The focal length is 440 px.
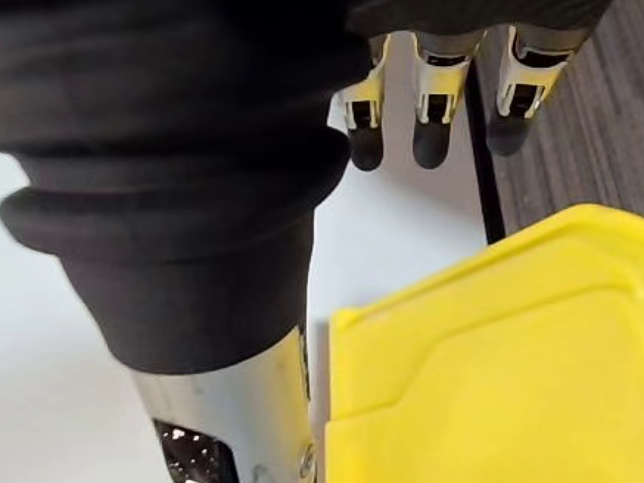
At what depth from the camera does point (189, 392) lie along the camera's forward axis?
63 millimetres

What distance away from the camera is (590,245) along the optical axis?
24.9 centimetres

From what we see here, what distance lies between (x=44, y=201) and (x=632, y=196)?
732 mm

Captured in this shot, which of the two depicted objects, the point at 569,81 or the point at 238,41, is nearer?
the point at 238,41

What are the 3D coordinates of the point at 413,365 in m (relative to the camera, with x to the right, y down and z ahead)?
(0.072, 0.098, 0.343)

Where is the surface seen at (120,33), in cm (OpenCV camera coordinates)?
(-1.9, -2.0, 4.4)

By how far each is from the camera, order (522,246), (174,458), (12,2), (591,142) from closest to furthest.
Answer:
(12,2), (174,458), (522,246), (591,142)

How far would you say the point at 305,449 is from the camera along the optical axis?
0.248 ft

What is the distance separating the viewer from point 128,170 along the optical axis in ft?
0.167

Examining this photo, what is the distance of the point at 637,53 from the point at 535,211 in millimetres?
278

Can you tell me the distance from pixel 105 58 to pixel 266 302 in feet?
0.103

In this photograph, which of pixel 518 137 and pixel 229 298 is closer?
pixel 229 298

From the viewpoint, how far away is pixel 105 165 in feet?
0.168

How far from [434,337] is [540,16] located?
288 millimetres

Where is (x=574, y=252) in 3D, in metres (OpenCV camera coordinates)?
(0.152, 0.007, 0.256)

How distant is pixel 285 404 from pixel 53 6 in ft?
0.180

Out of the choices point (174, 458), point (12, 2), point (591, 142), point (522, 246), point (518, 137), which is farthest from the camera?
point (591, 142)

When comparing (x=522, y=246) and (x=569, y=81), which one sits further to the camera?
(x=569, y=81)

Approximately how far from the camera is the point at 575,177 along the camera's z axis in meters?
0.686

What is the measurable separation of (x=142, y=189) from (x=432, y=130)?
138mm

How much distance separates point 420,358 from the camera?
1.114 ft

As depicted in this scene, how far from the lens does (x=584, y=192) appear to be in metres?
0.668

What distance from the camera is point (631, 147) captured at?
0.621 m
